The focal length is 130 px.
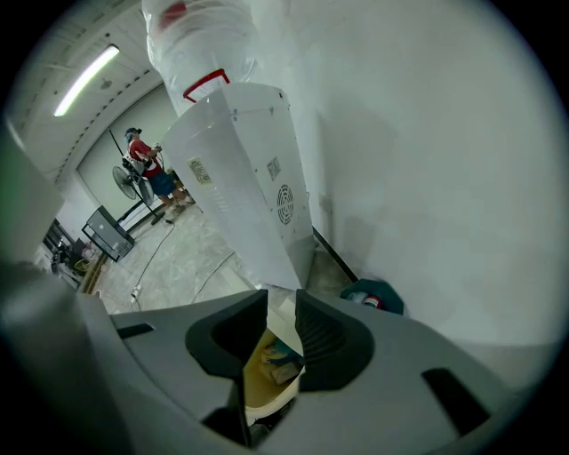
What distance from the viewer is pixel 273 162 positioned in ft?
0.99

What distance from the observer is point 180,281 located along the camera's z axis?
3.197ft

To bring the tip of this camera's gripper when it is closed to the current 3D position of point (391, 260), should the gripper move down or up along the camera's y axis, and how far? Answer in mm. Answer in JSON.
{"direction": "down", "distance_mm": 54}

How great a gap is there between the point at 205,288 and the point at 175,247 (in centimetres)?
90.8

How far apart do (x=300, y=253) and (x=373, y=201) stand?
13.75 inches

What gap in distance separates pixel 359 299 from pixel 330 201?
15.83 inches

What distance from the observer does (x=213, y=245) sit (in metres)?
1.20

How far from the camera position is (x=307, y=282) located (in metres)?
0.73

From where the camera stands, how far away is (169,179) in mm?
1645

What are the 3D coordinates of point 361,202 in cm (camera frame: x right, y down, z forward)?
(22.8, -6.8, 36.4)

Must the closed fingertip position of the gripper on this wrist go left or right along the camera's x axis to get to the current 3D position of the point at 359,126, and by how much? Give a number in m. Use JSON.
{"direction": "right", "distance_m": 0.177}

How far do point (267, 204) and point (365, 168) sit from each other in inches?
10.29

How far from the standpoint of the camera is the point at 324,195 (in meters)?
0.56

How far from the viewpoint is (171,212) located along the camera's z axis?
7.454 ft

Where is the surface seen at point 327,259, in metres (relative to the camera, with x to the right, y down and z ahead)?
(0.271, 0.216, 0.811)

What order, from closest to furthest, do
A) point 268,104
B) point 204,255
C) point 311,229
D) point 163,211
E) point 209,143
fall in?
point 209,143, point 268,104, point 311,229, point 204,255, point 163,211

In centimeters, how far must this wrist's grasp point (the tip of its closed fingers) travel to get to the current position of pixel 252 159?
22.3

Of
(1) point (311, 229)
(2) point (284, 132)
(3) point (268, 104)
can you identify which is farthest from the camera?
(1) point (311, 229)

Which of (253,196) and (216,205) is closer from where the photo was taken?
(253,196)

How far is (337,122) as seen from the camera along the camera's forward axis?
11.43 inches

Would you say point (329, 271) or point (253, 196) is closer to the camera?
point (253, 196)

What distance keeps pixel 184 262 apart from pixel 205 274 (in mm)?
390

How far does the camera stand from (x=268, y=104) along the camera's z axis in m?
0.25

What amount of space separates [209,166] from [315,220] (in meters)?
0.66

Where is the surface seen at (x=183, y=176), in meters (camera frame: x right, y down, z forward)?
(-0.286, -0.138, 0.314)

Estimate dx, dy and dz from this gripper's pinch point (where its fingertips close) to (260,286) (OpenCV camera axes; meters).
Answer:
(-0.144, 0.338, 0.690)

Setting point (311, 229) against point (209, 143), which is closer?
point (209, 143)
